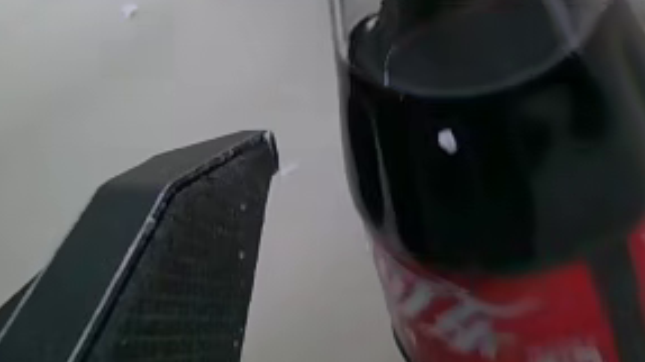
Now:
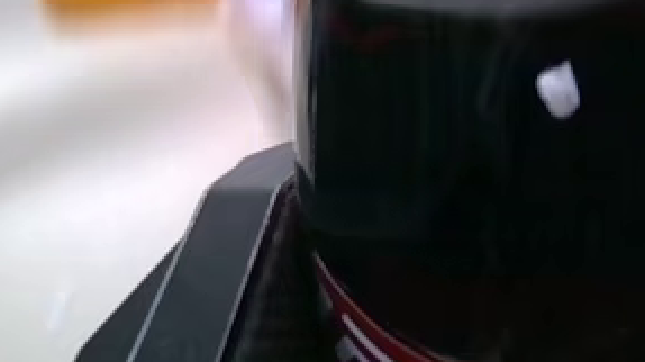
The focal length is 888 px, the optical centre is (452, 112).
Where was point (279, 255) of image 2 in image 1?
on the gripper
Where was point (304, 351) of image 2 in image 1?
on the gripper
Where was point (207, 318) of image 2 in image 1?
on the gripper
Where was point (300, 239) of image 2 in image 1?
on the gripper
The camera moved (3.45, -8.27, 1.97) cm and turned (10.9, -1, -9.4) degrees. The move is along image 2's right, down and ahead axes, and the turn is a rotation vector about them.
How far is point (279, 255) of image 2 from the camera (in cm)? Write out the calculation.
Match in image 1: it moves with the camera, so can't triangulate
Depth by eye ~ 7.2 cm
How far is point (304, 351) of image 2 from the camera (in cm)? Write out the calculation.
Match in image 1: it moves with the camera, so can't triangulate
Depth by eye ~ 7.4 cm
